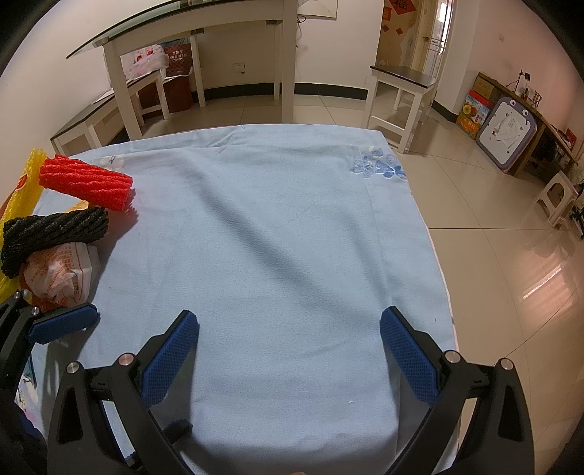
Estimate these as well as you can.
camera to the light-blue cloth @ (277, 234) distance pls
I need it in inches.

5.7

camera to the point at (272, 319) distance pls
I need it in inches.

4.6

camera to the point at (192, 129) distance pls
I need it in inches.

47.9

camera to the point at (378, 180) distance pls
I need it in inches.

6.8

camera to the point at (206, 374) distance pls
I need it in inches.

3.8

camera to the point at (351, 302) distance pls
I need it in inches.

4.7

